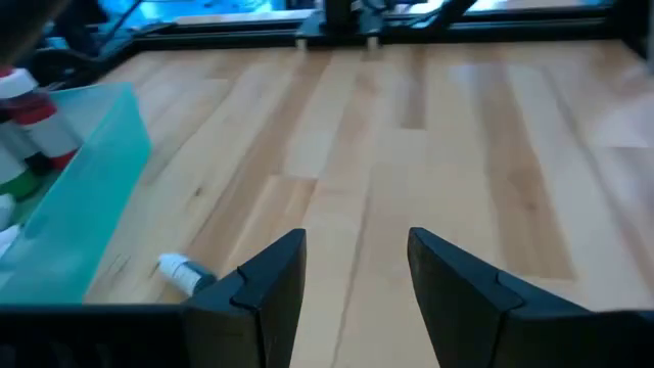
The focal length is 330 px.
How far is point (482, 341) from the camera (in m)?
0.07
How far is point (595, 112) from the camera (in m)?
0.32
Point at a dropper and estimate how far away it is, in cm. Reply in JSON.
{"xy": [182, 270], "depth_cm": 20.8}
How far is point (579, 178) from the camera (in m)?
0.26
